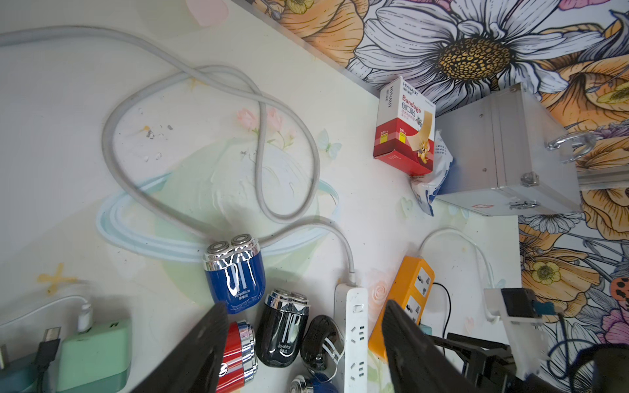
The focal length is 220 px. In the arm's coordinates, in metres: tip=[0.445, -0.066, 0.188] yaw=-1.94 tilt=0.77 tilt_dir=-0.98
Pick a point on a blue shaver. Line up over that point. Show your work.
Blue shaver: at (235, 275)
Going straight down, the gripper lands at: (238, 263)
Error right in the image ≈ -0.002 m
Error up in the image ≈ -0.011 m
Image right, in the arm's axes = (cos(yaw), sin(yaw)) = (cos(-1.94), sin(-1.94)) = (-0.361, -0.933)
Image up, in the arm's axes = (-sin(yaw), cos(yaw)) = (0.933, -0.361)
Move = error right × image right + error up × image up = -0.002 × (-0.361, -0.933) + (-0.011) × (0.933, -0.361) = (-0.010, 0.006) m
Target = tip + move = (0.445, -0.066) + (-0.010, 0.006) = (0.435, -0.060) m
Distance to move = √((-0.010)² + 0.006²) = 0.012 m
Already lined up (within 0.02 m)? 0.012 < 0.02, so yes
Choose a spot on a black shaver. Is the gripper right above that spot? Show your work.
Black shaver: at (282, 333)
Going straight down, the gripper lands at: (238, 263)
Error right in the image ≈ 0.053 m
Error up in the image ≈ -0.075 m
Image right, in the arm's axes = (cos(yaw), sin(yaw)) = (cos(-1.94), sin(-1.94)) = (-0.361, -0.933)
Image up, in the arm's axes = (-sin(yaw), cos(yaw)) = (0.933, -0.361)
Move = error right × image right + error up × image up = 0.053 × (-0.361, -0.933) + (-0.075) × (0.933, -0.361) = (-0.089, -0.022) m
Target = tip + move = (0.445, -0.066) + (-0.089, -0.022) = (0.356, -0.088) m
Distance to move = √((-0.089)² + (-0.022)²) = 0.092 m
Lined up (within 0.02 m)? 0.092 ≥ 0.02, so no
